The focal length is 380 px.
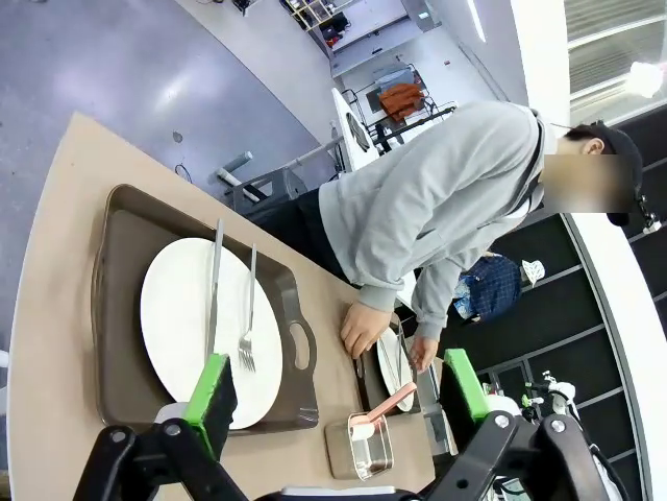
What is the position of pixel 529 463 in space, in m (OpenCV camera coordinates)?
(0.057, 0.060, 0.087)

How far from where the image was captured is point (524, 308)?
13.068ft

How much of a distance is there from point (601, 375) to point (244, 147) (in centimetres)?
417.6

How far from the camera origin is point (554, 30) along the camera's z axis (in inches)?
97.73

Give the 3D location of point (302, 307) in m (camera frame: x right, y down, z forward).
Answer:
(-0.059, 0.100, 0.731)

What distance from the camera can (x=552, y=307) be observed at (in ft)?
12.470

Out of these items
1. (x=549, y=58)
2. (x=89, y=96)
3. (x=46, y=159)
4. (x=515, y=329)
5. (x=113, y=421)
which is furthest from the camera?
(x=515, y=329)

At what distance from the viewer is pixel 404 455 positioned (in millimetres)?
902

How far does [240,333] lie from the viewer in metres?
0.515

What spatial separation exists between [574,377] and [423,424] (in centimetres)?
343.7

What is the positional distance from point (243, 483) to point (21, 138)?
4.406 feet

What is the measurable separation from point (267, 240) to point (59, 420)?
49.8cm

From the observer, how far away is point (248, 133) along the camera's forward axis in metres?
2.514

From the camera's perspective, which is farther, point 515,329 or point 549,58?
point 515,329

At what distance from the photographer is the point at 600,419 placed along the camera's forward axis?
3.120 metres

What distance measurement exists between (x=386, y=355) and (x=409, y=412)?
192mm

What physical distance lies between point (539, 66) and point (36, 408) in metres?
3.963

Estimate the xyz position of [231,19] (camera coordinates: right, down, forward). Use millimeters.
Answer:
(-942, -2204, 2959)

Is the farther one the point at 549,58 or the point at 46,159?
the point at 549,58

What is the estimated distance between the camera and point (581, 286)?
3669mm

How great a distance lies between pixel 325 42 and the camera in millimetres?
4920

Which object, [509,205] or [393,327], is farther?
[393,327]

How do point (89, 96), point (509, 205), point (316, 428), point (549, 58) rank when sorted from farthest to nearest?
point (549, 58), point (89, 96), point (509, 205), point (316, 428)
